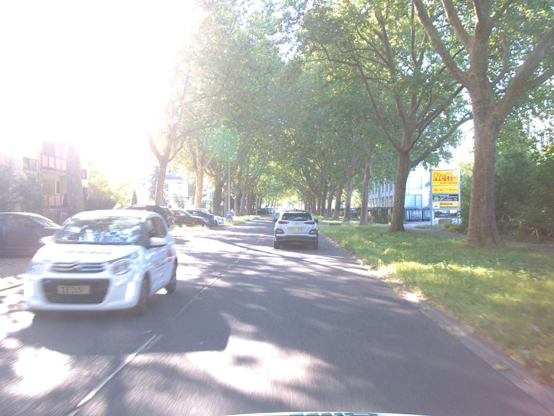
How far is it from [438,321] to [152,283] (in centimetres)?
427

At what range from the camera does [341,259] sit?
18159mm

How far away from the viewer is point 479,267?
12.8m

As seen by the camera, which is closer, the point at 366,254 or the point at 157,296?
the point at 157,296

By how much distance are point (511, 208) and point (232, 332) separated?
2785cm

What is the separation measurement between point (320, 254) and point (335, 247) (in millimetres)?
5134

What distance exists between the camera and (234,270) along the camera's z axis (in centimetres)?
1426

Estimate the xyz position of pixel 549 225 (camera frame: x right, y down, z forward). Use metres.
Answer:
(14.58, 0.87, 29.28)

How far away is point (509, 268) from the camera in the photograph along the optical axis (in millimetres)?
12380

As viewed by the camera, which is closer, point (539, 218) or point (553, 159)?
point (539, 218)

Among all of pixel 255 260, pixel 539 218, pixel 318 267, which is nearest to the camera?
pixel 318 267

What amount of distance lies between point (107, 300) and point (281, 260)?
9465 millimetres

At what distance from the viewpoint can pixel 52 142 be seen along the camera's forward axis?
1812 inches

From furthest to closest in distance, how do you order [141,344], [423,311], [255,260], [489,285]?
[255,260] > [489,285] > [423,311] > [141,344]

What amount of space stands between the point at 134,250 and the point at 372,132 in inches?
1446

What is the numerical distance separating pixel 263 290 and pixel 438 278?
3408mm

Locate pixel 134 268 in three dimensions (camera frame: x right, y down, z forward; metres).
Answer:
(-2.12, 0.86, 8.43)

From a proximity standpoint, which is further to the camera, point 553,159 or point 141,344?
point 553,159

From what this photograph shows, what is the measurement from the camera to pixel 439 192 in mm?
47741

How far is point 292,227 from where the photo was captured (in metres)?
21.8

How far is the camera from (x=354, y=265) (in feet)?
52.2

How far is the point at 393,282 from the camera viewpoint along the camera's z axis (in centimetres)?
1219

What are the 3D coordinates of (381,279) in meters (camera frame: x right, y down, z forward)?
(2.36, 1.55, 12.57)
